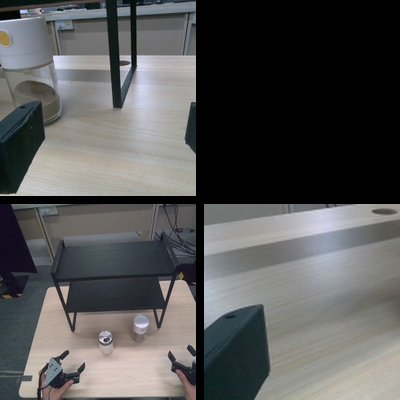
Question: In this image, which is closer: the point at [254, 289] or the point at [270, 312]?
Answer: the point at [270, 312]

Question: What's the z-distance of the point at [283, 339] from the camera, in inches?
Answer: 10.6 inches

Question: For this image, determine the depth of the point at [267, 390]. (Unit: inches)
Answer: 8.5 inches

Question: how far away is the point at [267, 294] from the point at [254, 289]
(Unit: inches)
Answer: 0.9 inches

